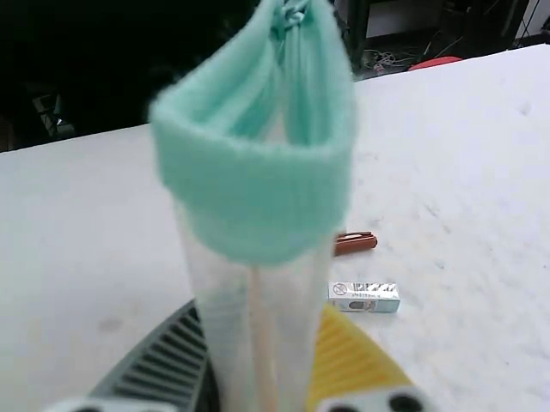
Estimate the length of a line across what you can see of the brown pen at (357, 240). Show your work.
Real size: about 3.6 cm
Endpoints: (335, 245), (377, 237)
Apparent size = sqrt((377 - 335)^2 + (245 - 237)^2) = 43 px
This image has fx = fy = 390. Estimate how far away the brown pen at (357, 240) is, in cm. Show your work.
Depth = focal length * real size / apparent size = 390 * 3.6 / 43 = 32.7 cm
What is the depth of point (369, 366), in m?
0.114
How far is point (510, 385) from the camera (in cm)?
24.6
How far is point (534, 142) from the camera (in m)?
0.447
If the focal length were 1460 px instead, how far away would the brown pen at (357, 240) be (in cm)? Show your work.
Depth = focal length * real size / apparent size = 1460 * 3.6 / 43 = 122.2 cm
